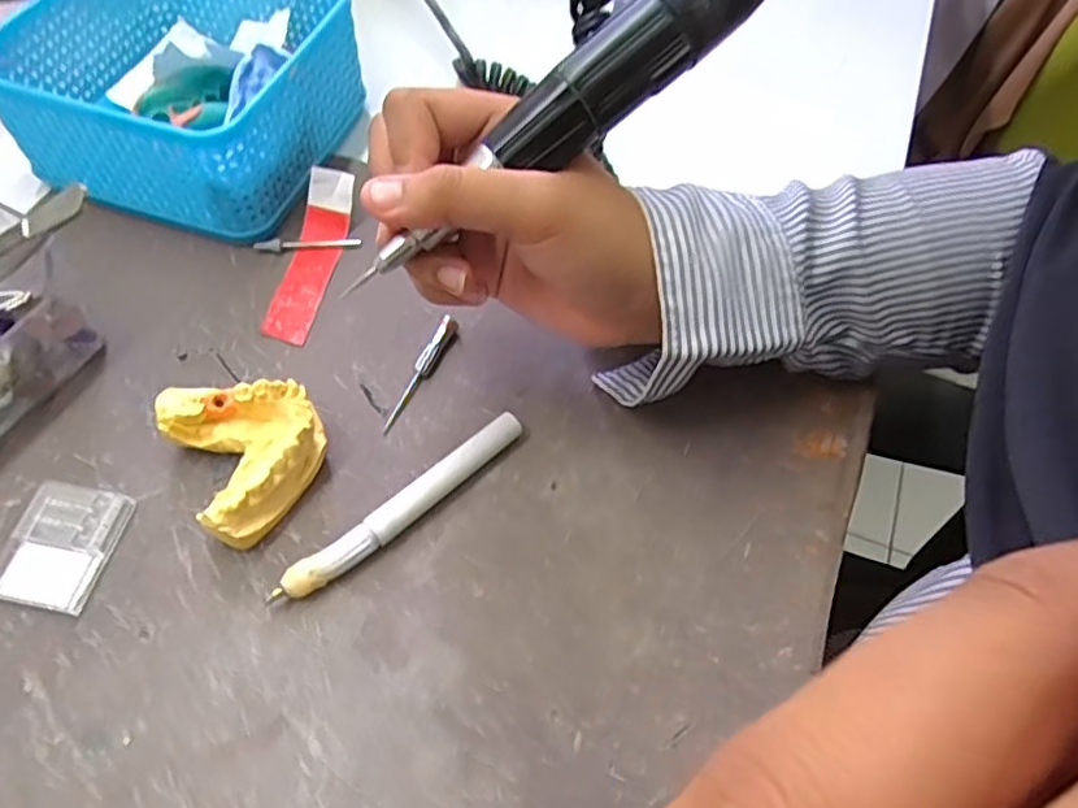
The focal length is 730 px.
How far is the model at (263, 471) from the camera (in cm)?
27.9
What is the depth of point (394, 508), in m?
0.273
